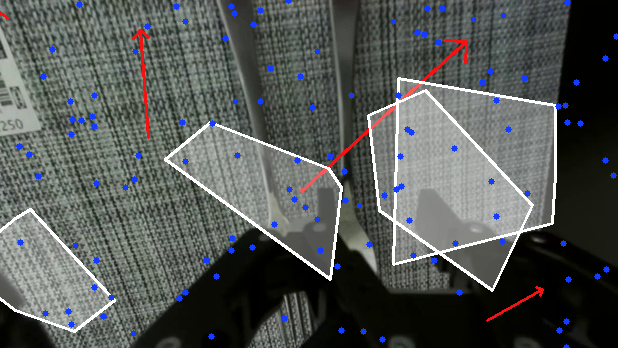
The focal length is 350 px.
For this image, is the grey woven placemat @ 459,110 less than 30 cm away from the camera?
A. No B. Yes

B. Yes

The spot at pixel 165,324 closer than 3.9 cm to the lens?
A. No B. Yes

A. No

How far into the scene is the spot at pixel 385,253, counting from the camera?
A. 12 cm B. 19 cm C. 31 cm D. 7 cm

B. 19 cm

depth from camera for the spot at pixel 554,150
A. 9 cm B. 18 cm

B. 18 cm

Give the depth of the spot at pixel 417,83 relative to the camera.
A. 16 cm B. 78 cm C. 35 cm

A. 16 cm

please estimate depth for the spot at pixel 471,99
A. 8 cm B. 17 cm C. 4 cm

B. 17 cm

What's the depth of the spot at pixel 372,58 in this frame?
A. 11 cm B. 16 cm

B. 16 cm

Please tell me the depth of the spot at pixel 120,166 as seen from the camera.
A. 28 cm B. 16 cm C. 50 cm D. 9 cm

B. 16 cm

